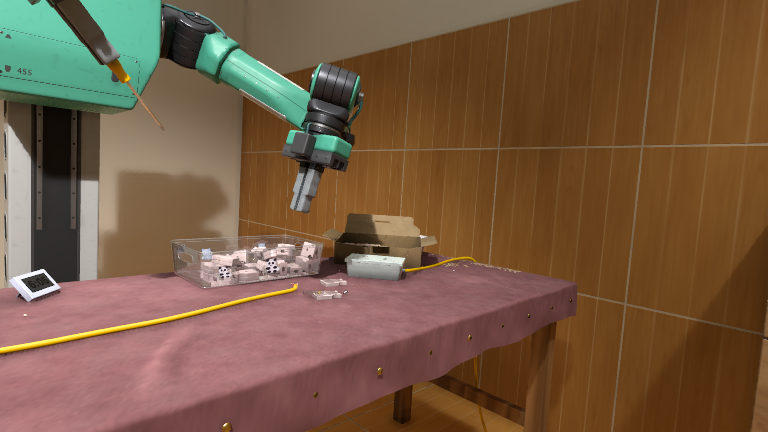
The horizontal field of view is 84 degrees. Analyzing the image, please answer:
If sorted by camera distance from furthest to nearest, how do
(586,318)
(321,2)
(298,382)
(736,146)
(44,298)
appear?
(321,2)
(586,318)
(736,146)
(44,298)
(298,382)

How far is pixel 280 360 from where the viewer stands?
46.2cm

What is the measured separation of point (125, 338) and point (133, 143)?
2017mm

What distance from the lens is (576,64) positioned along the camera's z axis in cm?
119.1

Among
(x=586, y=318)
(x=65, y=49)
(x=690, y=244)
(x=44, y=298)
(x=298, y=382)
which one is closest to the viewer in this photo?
(x=298, y=382)

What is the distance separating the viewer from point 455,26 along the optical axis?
4.871ft

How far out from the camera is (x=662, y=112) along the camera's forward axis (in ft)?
3.438

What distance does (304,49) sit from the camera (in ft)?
6.973

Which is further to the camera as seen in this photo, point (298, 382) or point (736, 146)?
point (736, 146)

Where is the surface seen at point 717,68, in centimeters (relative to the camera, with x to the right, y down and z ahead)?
(75.4, -33.4, 97.1)

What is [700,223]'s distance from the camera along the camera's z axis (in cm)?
99.6

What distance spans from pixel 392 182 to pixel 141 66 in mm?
962

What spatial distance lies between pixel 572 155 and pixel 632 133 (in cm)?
15.6

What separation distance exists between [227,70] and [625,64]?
39.59 inches

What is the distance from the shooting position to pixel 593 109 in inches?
45.70

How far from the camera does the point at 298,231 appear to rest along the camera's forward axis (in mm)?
2166

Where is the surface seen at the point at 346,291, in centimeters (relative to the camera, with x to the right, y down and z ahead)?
(-6.6, 13.3, 75.6)

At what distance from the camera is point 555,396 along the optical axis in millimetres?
1242

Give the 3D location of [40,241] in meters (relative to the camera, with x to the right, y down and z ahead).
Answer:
(-0.814, 0.060, 1.017)

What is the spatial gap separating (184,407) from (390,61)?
5.101 feet

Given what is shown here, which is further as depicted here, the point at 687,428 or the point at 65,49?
the point at 687,428

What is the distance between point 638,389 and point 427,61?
121.3 centimetres

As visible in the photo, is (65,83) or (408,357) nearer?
(408,357)
